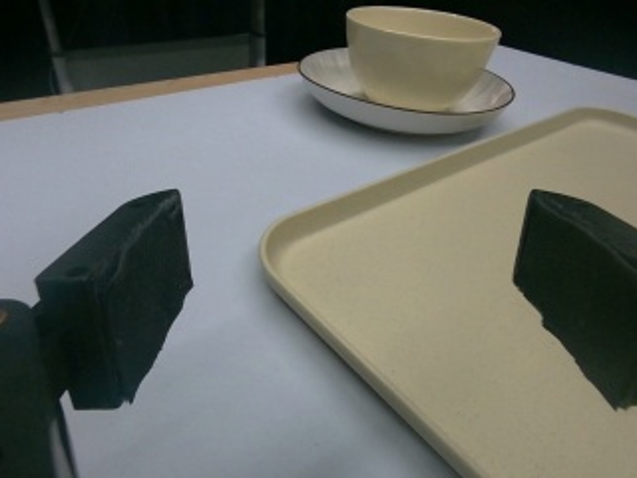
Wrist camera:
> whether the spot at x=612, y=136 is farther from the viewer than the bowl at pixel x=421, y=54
Yes
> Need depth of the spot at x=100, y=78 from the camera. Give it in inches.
Roughly 60.7 inches
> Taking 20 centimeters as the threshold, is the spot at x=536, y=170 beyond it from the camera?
Yes
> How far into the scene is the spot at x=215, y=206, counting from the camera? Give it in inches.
Roughly 9.4 inches
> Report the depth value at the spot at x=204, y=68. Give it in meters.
Roughly 1.720 meters
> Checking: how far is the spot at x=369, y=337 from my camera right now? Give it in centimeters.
Roughly 16.8 centimeters
